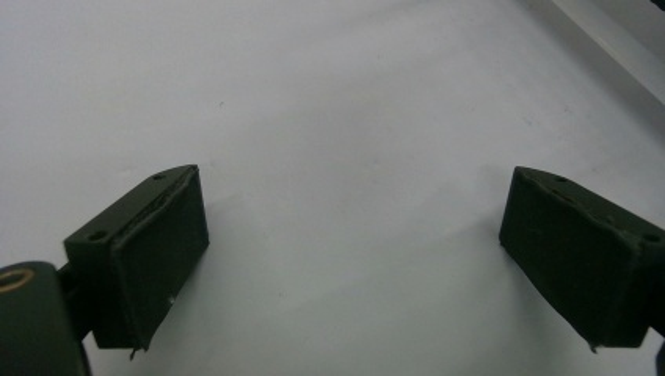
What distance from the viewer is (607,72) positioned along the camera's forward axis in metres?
0.166

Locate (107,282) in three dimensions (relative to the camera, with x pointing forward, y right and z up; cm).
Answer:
(6.7, -4.4, -1.9)

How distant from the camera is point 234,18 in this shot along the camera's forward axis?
0.588ft

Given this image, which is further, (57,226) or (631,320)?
(57,226)

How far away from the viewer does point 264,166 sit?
5.79 inches

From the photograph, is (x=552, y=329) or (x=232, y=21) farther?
(x=232, y=21)

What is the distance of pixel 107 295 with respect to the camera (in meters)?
0.068

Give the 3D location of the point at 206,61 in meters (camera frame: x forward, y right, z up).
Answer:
(0.168, -0.062, 0.063)

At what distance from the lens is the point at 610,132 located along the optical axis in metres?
0.155

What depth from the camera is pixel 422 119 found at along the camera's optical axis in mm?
156

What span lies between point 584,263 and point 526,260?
0.065 ft

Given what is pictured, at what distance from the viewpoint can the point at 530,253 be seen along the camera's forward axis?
9.3 centimetres

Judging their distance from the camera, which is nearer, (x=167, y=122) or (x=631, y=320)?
(x=631, y=320)

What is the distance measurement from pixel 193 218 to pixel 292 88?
0.089 metres

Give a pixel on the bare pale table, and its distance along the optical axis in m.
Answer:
(337,118), 0.156 m

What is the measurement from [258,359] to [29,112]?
0.155 meters

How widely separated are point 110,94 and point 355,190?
12.6 cm

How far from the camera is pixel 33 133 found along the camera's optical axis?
15.3 centimetres
